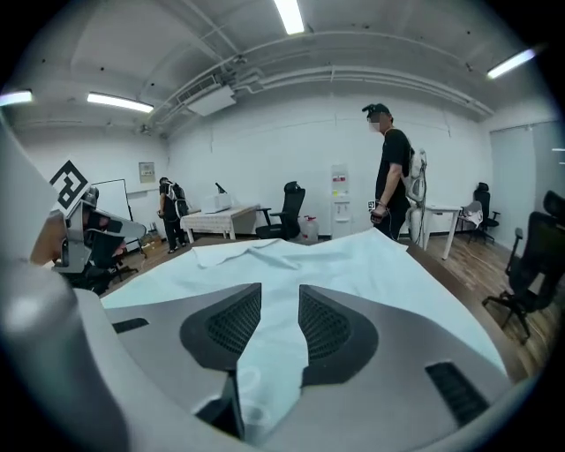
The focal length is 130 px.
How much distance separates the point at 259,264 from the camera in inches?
18.39

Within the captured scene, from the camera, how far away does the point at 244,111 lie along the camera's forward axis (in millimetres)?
2183

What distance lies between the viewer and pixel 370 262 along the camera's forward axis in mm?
372

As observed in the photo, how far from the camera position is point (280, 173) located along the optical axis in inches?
91.53

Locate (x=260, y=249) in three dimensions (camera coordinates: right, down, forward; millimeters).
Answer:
(-80, 118, 553)

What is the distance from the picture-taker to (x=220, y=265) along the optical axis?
0.471m

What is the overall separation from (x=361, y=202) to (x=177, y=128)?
15.425 feet

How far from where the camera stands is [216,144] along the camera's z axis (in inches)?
98.66

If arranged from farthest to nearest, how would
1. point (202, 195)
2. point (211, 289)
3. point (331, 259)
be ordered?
point (202, 195)
point (331, 259)
point (211, 289)

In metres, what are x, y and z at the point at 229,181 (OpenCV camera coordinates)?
(-1.045, -0.842, 2.636)

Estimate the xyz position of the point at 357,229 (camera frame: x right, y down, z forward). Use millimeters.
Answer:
(1391, 136, 2203)

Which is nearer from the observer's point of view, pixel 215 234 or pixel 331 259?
pixel 331 259

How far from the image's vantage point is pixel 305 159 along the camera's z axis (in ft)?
7.031

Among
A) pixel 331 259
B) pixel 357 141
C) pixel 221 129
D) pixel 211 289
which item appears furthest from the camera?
pixel 221 129

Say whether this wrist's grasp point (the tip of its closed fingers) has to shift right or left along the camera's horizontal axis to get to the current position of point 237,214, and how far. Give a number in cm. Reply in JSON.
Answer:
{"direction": "left", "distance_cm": 58.4}

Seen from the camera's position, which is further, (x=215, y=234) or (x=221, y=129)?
(x=215, y=234)

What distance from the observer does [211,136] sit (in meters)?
2.492

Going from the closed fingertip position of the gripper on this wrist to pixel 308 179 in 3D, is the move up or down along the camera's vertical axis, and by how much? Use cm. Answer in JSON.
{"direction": "up", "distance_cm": 78.0}

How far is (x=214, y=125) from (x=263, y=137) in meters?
1.301

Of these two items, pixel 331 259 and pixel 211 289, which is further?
pixel 331 259

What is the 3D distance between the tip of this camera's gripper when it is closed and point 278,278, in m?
0.298

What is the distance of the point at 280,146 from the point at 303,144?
0.410 meters

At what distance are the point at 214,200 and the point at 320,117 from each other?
2.199 m

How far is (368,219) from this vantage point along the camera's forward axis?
2102 mm

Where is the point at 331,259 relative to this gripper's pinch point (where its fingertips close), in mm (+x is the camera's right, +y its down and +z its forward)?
(182, 77, 318)

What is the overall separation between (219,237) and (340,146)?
10.444ft

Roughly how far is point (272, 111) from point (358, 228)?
2.667 m
